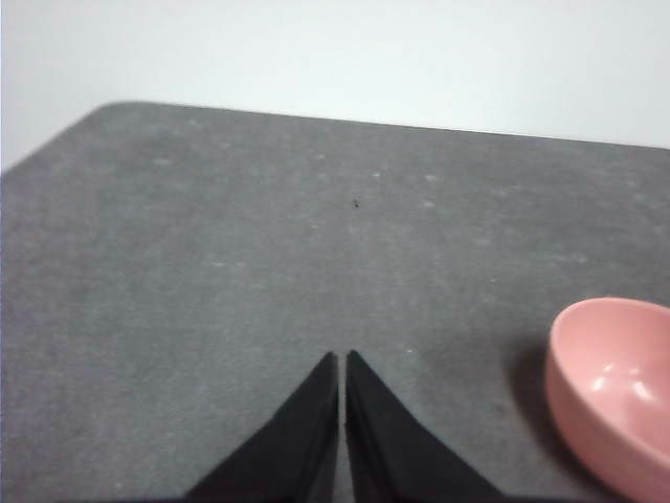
Give me the direct distance from the spot at pixel (371, 23) to the bowl at pixel (612, 393). Roughly is fine. Tell me briefly. Answer: Best guess: 56 cm.
